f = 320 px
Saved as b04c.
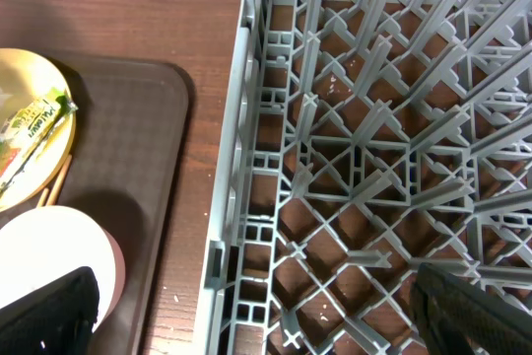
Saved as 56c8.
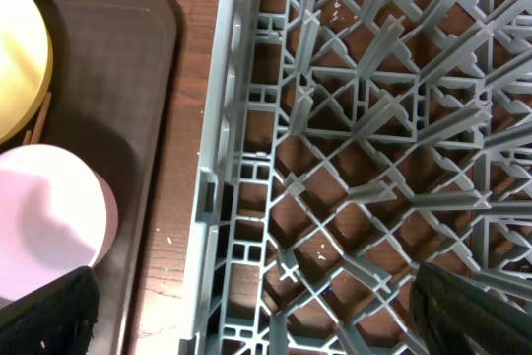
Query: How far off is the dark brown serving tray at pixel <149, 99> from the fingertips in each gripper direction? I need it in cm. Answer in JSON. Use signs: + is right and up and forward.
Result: {"right_cm": -9.5, "up_cm": 1.3, "forward_cm": 22.8}
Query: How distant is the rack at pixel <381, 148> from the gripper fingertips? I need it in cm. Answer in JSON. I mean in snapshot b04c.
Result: {"value_cm": 24.8}
